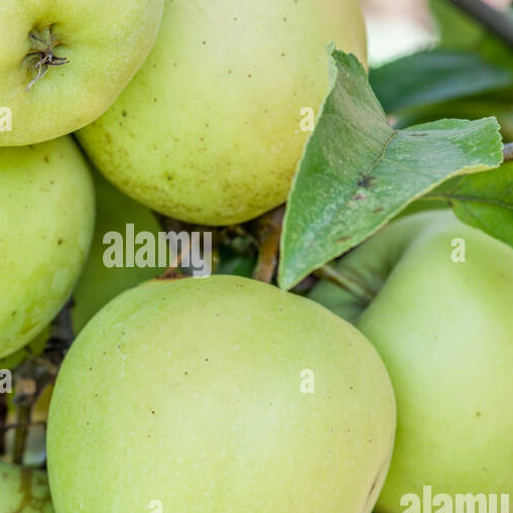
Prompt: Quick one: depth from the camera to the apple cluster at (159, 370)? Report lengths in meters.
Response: 0.394 m

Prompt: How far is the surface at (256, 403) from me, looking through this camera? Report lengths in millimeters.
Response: 389 mm

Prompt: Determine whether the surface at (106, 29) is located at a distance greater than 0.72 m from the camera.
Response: no

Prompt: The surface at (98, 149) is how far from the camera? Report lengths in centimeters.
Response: 43.2 cm

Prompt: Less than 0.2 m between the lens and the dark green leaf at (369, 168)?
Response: no

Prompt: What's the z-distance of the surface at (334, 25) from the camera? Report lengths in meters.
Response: 0.425 m

